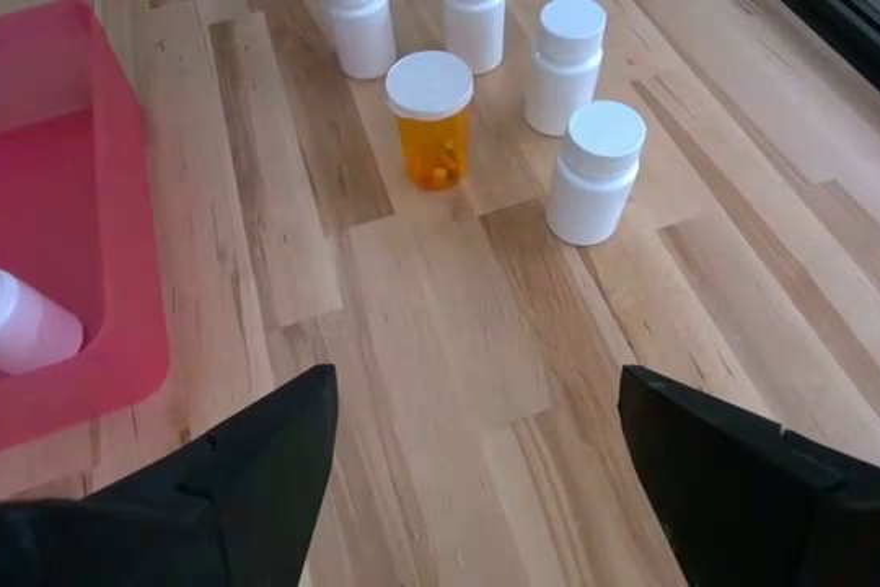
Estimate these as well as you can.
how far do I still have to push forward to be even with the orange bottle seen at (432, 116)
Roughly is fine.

I'd say 18 cm.

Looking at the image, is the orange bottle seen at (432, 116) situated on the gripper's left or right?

I'd say left.

